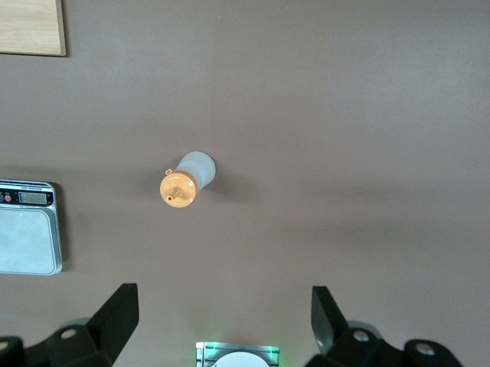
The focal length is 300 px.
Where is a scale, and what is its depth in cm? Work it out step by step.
Position in the image: (27, 238)
Endpoints: (31, 181), (31, 274)
Apparent size = 274 - 181 = 93 px
Actual size: about 19.7 cm
Distance = focal length * actual size / apparent size = 300 * 19.7 / 93 = 63.5 cm
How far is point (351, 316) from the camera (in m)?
0.664
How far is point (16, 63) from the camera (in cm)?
54.4
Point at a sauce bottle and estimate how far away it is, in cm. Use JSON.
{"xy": [185, 181], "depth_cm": 42.8}
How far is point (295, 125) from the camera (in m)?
0.559
